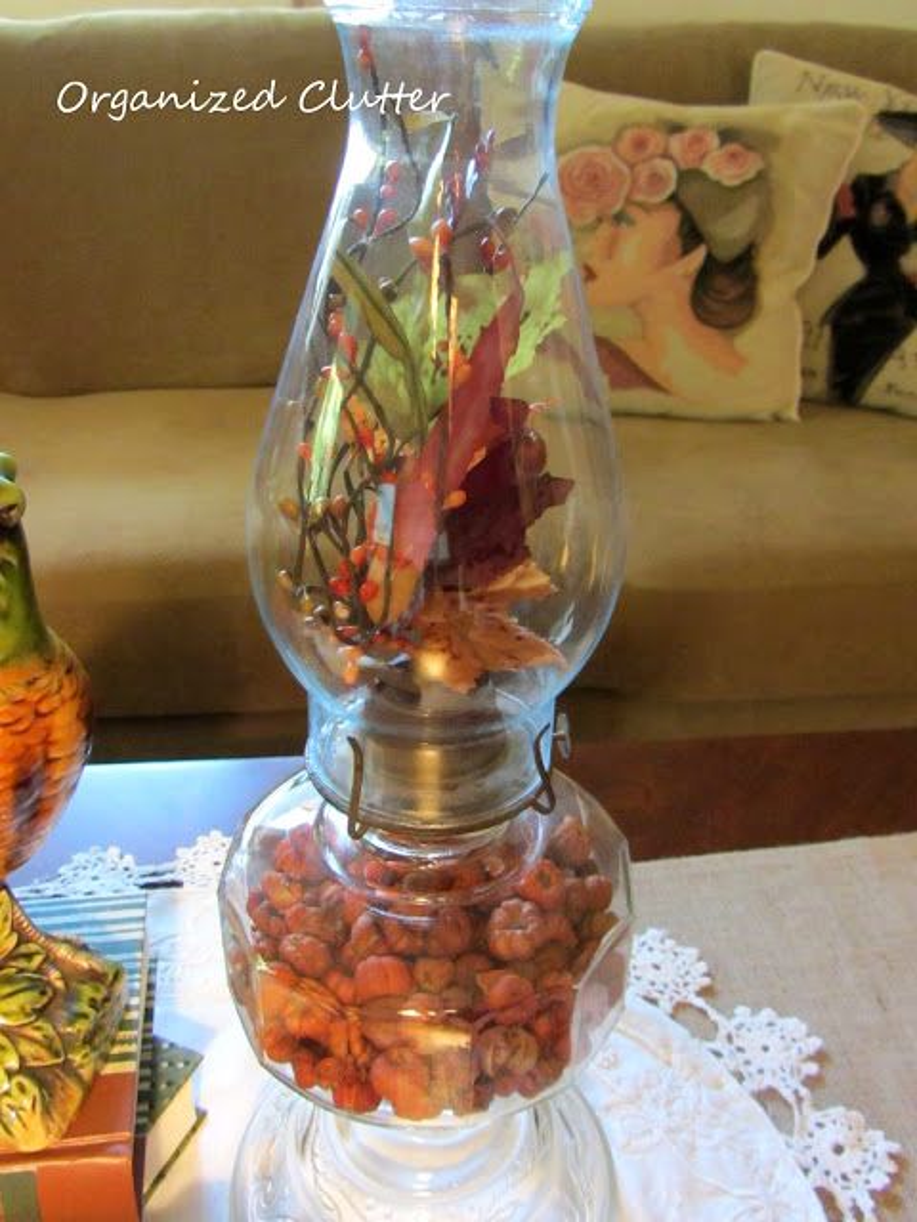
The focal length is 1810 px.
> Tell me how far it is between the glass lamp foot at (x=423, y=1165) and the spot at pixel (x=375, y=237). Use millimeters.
306 millimeters.
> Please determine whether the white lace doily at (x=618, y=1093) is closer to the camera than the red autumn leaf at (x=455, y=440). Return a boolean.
False
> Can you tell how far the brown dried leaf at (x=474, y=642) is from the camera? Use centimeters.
52.3 centimeters.
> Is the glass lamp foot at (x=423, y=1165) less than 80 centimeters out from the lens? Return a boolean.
True
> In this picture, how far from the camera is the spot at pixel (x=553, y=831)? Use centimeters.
58.5 centimeters.
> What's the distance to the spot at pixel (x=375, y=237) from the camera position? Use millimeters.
515 millimeters.
